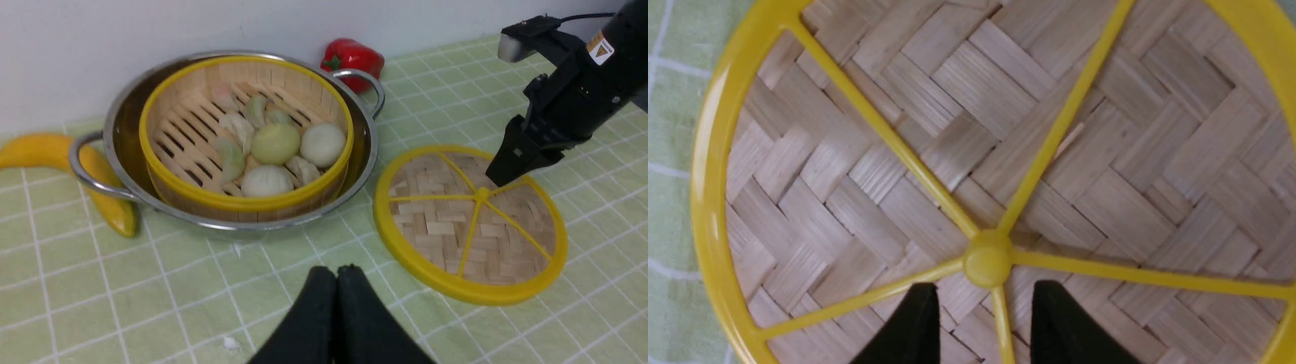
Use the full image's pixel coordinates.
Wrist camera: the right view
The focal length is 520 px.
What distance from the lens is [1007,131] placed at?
0.535ft

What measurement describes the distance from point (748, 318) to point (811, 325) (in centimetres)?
2.6

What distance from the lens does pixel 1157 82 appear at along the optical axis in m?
0.16

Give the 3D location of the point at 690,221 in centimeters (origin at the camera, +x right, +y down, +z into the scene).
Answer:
(-11.1, 1.6, 20.6)

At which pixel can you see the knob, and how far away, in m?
[986,265], 0.156 m

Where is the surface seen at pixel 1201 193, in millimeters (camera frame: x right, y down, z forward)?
(71, 3, 165)

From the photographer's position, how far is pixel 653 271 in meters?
0.21

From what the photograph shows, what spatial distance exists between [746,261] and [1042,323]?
12.9cm

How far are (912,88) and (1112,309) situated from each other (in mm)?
96

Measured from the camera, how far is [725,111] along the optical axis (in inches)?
7.10

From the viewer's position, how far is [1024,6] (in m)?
0.16

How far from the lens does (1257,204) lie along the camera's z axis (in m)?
0.17

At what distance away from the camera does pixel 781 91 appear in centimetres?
17.5

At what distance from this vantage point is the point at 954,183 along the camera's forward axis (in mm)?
165

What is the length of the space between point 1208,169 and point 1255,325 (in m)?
0.05
